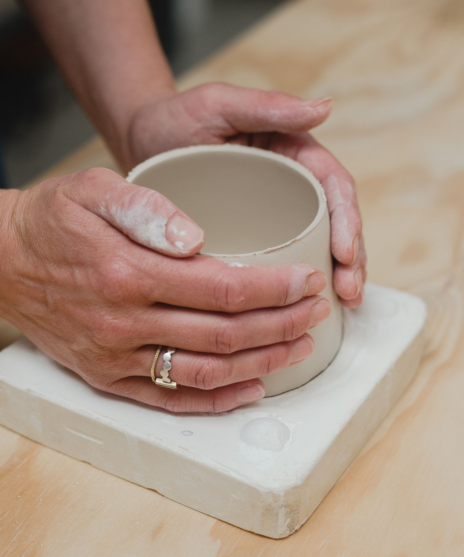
* **est. distance the cylindrical ceramic pot at (254, 224) to the silver beaded ring at (166, 370):** 10.6 centimeters
* **the cylindrical ceramic pot len:** 11.7 centimeters
* **longest extent of the silver beaded ring at (166, 370):** 1.7 centimeters
* **shallower of the silver beaded ring at (166, 370) and the cylindrical ceramic pot:** the silver beaded ring
